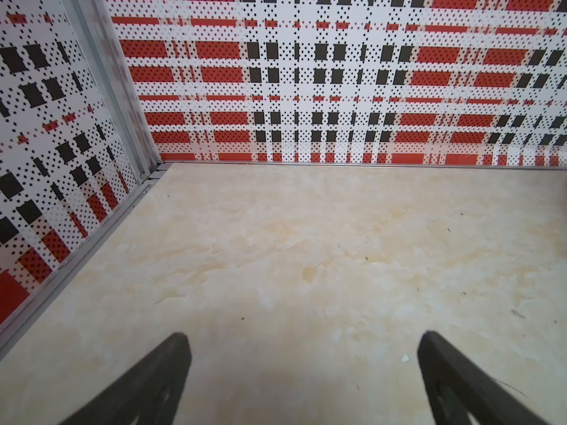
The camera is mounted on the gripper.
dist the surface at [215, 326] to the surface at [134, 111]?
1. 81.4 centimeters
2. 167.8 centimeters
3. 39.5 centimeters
3
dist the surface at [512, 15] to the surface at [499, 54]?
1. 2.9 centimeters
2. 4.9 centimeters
2
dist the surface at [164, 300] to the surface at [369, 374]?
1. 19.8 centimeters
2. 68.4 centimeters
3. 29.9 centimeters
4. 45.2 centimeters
1
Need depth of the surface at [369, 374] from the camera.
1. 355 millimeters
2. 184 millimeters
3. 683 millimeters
2
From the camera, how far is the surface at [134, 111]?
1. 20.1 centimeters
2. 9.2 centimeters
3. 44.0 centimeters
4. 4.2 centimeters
3
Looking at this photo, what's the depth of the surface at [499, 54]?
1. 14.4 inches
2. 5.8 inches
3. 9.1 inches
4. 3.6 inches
1
